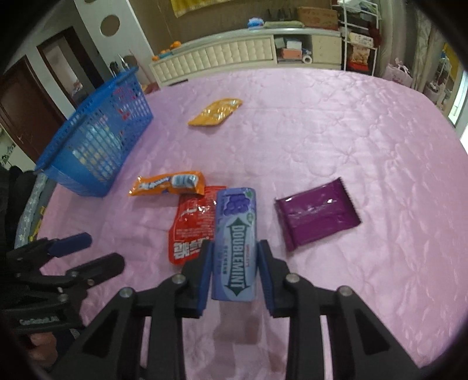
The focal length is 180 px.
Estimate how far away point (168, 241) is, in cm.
17.3
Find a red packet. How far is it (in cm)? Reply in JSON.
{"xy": [192, 222], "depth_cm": 17.6}
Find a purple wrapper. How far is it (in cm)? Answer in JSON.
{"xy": [317, 217], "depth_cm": 15.1}
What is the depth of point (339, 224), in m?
0.143
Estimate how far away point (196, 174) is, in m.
0.195
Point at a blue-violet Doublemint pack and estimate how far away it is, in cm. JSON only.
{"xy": [236, 222], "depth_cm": 11.6}
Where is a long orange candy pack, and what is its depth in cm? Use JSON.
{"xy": [167, 184], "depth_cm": 19.3}
